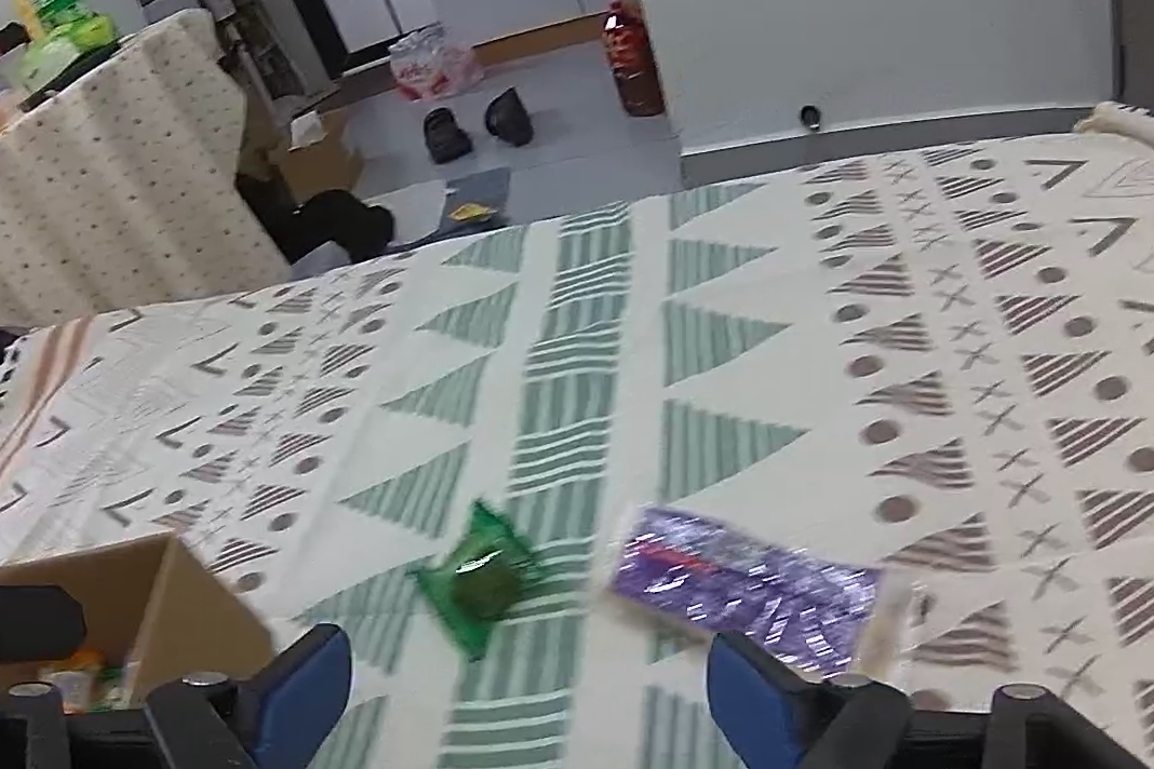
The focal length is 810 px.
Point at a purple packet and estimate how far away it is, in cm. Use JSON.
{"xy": [686, 565], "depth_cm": 30.6}
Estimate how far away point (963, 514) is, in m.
0.302
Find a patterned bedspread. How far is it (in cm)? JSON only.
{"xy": [1052, 380], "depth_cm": 32.7}
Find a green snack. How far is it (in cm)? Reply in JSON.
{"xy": [494, 570], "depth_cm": 34.1}
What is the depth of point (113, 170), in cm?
83.1
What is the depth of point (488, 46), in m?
2.527
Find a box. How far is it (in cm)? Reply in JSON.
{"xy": [164, 619], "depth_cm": 27.9}
